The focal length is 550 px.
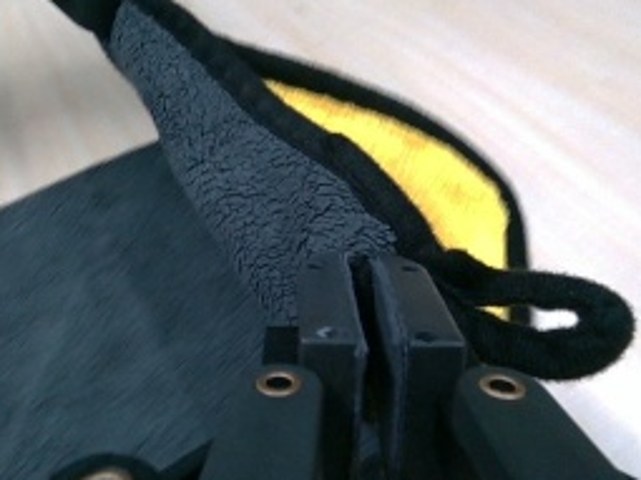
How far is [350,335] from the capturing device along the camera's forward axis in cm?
7.6

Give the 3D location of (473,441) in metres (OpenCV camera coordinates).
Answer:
(0.018, 0.023, 0.062)

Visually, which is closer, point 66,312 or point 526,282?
point 526,282

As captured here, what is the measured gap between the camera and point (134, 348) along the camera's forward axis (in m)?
0.193

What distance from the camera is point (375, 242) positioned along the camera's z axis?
12.2 centimetres

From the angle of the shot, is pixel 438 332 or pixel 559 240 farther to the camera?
pixel 559 240

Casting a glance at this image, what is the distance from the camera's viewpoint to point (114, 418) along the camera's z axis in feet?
0.579

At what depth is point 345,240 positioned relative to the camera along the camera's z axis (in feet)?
0.412

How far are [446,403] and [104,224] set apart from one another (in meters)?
0.196

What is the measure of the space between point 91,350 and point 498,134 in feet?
0.636

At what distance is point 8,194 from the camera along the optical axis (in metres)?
0.260

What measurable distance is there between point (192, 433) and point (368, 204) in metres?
0.096

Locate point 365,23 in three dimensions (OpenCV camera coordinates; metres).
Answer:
(0.026, -0.126, 0.323)

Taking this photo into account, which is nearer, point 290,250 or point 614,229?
point 290,250

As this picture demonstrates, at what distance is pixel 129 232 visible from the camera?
0.229 m

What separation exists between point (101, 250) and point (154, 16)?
9.6 cm

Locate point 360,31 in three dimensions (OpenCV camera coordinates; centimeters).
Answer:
(2.3, -12.0, 31.8)

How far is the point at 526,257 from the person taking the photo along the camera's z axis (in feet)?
0.670

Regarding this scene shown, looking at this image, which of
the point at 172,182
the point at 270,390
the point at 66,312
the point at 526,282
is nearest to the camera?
the point at 270,390

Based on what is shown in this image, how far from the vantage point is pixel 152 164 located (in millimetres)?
255

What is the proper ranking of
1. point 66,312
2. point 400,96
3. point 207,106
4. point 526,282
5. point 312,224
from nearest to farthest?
point 526,282 → point 312,224 → point 207,106 → point 66,312 → point 400,96

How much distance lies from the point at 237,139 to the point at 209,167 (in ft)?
0.040

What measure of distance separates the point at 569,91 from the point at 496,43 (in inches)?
2.07
